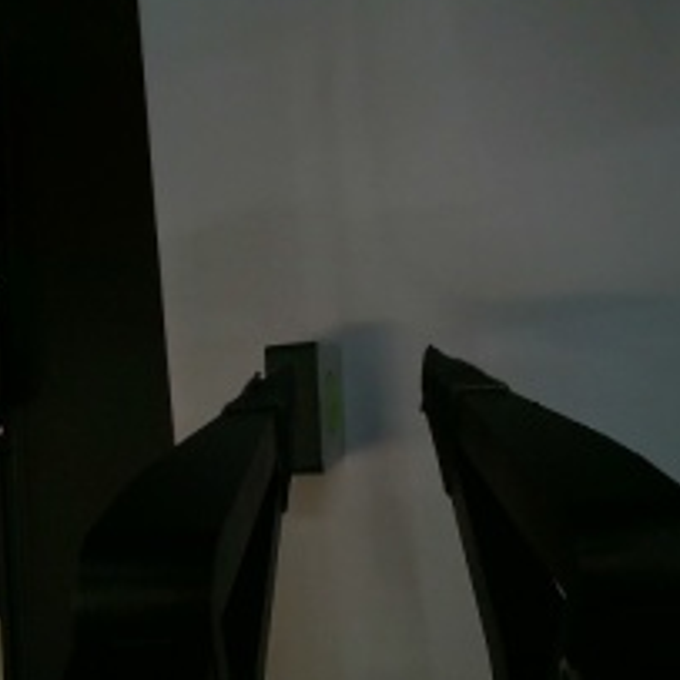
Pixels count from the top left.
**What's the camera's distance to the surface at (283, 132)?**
23.5 cm

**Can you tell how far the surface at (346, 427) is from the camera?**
22.5 cm

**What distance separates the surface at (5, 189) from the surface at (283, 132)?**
15.8 cm

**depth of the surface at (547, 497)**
7.9 cm

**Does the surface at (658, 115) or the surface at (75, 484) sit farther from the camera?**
the surface at (75, 484)

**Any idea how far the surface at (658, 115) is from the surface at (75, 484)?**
28.6 cm

